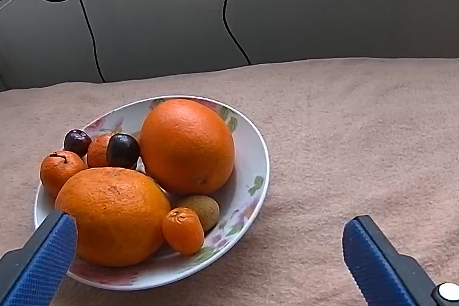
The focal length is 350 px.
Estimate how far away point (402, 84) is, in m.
0.31
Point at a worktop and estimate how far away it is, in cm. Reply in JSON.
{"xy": [406, 159], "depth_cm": 24.5}
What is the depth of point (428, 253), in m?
0.18
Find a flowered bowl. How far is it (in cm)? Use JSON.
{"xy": [250, 184], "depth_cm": 23.0}
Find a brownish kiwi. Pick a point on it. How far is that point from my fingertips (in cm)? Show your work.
Where the fingertips would meet: pixel (210, 217), depth ≈ 12.9 cm
Brownish kiwi: pixel (200, 209), depth ≈ 21.4 cm
Ahead = object depth - fingertip depth = 21.4 - 12.9 = 8.5 cm
Right of the fingertips ≈ -0.6 cm
Down from the fingertips ≈ 1.9 cm
Straight-line distance = sqrt(ahead^2 + right^2 + down^2) = sqrt(8.5^2 + (-0.6)^2 + 1.9^2) = 8.7 cm
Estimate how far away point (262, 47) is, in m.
0.51
